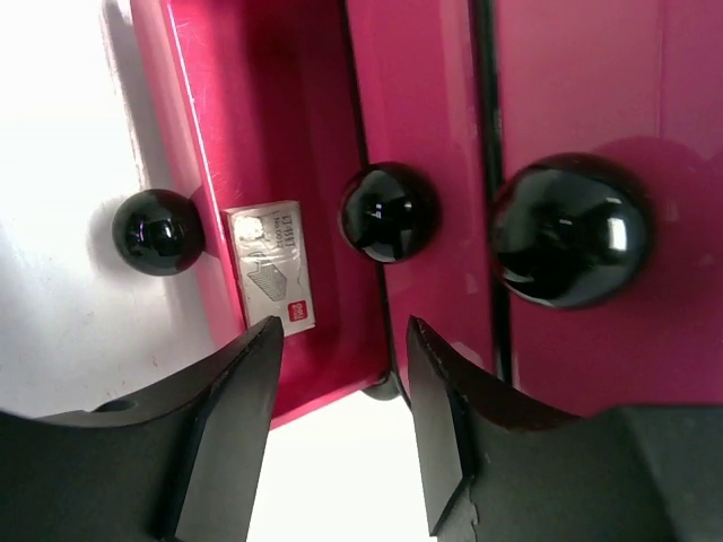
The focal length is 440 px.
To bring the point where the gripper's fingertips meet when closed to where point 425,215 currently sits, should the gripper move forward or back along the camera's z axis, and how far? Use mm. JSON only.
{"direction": "back", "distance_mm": 23}

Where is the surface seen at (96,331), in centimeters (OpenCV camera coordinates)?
(-10.8, 2.2, 17.8)

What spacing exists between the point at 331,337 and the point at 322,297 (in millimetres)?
20

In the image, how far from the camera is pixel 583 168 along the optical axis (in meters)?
0.079

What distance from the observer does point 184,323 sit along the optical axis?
197mm

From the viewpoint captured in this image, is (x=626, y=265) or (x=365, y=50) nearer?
(x=626, y=265)

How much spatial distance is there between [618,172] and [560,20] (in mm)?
33

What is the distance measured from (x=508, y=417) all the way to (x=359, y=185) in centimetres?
8.1

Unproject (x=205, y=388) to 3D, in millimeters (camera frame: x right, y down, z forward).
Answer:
(-30, 21, 84)

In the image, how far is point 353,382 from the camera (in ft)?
0.651

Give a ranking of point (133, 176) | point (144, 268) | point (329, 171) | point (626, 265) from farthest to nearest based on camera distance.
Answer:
1. point (329, 171)
2. point (133, 176)
3. point (144, 268)
4. point (626, 265)

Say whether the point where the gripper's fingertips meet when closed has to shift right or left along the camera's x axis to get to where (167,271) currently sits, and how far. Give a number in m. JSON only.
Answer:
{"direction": "left", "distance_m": 0.060}

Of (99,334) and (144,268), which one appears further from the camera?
(99,334)

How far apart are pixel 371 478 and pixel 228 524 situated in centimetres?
20.4

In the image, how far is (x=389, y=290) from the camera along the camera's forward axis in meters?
0.166

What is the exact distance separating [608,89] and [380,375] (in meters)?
0.150

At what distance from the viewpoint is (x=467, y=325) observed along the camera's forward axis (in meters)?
0.134

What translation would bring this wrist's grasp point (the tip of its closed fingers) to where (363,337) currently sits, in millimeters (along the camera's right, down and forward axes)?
(7, 12, 64)

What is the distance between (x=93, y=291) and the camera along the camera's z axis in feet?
0.573

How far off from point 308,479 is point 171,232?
17.0 cm

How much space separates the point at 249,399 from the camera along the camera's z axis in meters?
0.105

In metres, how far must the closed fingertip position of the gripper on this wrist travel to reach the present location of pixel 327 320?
0.063

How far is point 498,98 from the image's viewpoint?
0.335 feet

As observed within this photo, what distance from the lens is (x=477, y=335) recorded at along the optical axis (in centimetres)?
13.1

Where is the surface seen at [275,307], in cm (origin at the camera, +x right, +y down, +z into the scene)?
(-3.6, 1.2, 18.5)

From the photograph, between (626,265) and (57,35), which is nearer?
(626,265)

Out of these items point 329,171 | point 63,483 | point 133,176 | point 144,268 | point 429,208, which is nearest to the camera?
point 63,483
